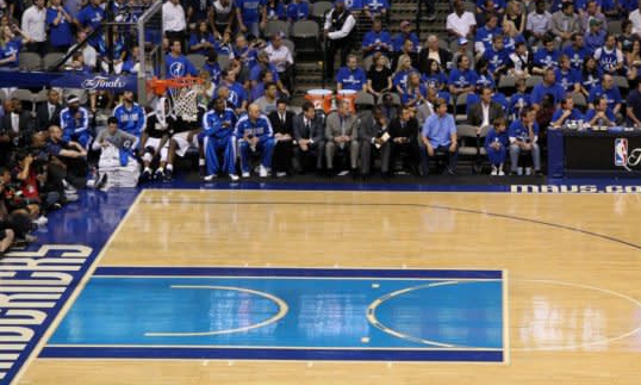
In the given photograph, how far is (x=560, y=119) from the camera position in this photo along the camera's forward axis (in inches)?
1131

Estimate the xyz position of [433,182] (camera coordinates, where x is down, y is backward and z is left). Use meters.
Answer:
(-0.18, -28.73, -2.09)

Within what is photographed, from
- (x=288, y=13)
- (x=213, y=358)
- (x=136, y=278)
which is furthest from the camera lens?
(x=288, y=13)

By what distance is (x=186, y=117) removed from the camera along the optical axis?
29.3m

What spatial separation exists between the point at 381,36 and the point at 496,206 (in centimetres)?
651

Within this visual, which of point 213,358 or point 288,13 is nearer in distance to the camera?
point 213,358

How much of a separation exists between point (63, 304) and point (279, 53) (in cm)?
1174

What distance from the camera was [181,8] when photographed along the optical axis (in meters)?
32.3

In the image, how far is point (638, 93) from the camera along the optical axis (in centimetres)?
2933

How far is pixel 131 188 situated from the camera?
28074 mm

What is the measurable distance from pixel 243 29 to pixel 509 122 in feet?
21.7

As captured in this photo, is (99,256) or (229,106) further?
(229,106)

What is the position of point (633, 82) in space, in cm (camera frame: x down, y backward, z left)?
(-216, -3032, -616)

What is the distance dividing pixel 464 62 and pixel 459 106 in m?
0.87

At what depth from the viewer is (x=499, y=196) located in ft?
90.0

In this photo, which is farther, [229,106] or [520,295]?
[229,106]

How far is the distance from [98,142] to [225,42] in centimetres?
471

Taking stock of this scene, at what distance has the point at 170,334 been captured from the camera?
19658mm

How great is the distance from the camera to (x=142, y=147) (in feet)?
95.0

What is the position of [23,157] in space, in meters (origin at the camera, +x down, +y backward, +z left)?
(-0.57, -25.96, 4.95)

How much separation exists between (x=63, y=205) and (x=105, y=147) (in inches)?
75.9

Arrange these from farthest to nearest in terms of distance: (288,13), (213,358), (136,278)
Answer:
(288,13) > (136,278) > (213,358)

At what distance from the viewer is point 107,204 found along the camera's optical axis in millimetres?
26856
